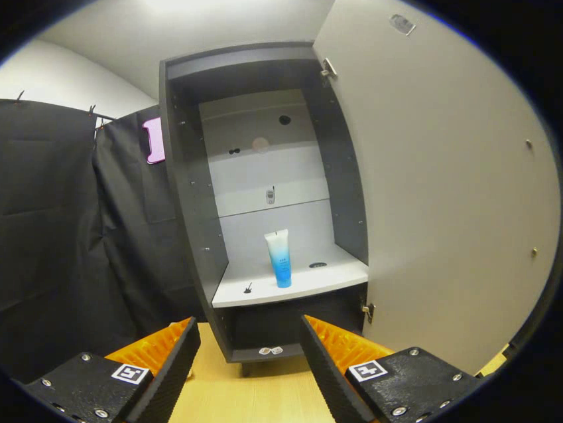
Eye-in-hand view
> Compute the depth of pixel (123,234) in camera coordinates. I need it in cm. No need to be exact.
73cm
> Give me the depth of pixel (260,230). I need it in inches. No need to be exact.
25in
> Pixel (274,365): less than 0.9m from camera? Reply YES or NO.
YES
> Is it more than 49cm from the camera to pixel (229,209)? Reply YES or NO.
YES
